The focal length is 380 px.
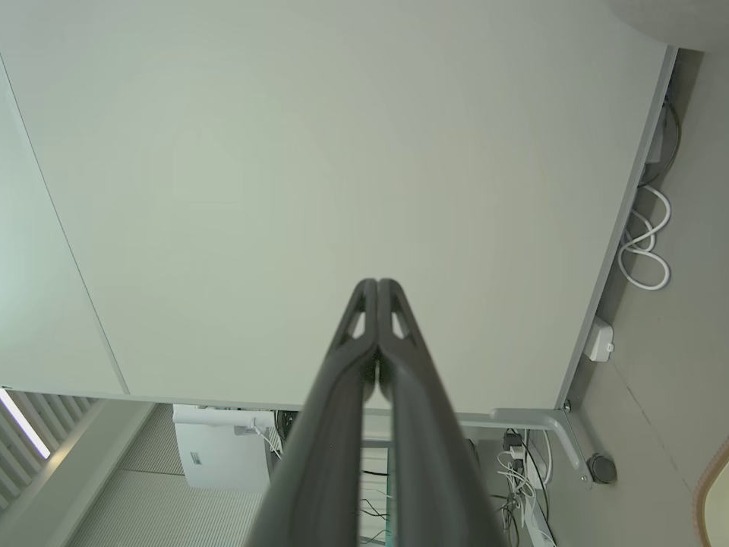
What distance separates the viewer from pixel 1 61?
0.64 m

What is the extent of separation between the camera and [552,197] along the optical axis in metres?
0.70

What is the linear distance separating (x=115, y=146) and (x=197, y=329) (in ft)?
1.43

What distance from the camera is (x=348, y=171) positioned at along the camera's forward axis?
0.70 m

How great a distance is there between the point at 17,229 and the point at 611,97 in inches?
47.94

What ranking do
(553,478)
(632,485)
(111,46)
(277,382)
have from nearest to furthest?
(111,46)
(632,485)
(277,382)
(553,478)

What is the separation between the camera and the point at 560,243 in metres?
0.74

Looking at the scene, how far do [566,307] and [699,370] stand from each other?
0.884ft

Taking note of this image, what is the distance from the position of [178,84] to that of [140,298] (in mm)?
492

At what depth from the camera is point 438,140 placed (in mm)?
663

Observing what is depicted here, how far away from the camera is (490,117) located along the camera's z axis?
63.7 centimetres

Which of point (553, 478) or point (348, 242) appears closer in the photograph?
point (348, 242)

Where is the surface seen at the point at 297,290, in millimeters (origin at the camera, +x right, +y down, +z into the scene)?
(-151, 39, 842)

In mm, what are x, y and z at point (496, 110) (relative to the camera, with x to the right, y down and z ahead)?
(228, -283, 631)

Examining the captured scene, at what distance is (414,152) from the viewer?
0.68m

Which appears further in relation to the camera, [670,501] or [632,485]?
[632,485]

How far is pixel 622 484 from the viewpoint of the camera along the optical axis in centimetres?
78.7

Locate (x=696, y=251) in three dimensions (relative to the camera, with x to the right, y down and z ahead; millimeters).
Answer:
(573, -39, 600)

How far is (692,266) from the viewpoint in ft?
1.99

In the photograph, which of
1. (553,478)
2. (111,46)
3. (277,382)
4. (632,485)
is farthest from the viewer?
(553,478)

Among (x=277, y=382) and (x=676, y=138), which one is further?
(x=277, y=382)

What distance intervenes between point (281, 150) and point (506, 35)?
42.7 cm

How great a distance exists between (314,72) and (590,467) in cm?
101.9
